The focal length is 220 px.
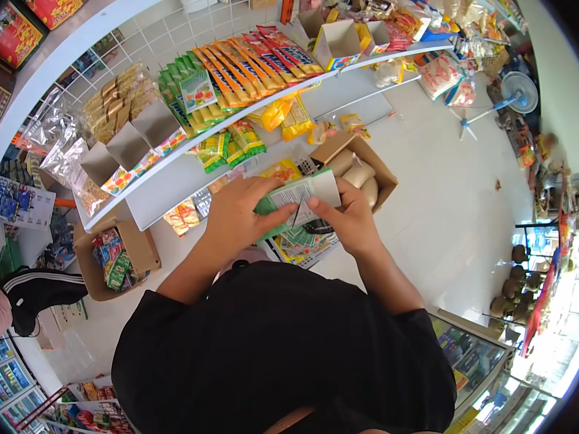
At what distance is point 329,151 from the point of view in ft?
2.79

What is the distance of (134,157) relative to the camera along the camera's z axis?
1.419 feet

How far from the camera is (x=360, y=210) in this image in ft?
0.91

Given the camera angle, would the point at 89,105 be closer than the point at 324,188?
No

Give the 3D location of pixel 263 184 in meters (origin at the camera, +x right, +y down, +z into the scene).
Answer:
(-0.032, -0.041, 0.277)

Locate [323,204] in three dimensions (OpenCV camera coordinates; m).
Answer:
(0.044, -0.015, 0.280)

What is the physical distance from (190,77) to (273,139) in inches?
17.53

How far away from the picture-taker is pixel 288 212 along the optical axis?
0.30 metres

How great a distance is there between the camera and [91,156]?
0.34 metres

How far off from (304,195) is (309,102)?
1.33 meters

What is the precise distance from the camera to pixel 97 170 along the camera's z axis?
34.9 cm

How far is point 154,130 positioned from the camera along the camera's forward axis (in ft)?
1.37

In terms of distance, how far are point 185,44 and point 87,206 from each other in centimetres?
52.8

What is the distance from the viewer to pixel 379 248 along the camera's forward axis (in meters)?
0.29

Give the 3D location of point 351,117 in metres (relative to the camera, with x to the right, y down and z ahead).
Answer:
(0.413, -0.640, 1.301)

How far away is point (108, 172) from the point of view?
1.195 ft

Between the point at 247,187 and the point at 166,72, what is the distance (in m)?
0.49

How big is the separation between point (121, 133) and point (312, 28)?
0.59m

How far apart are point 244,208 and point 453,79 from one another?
7.758 feet
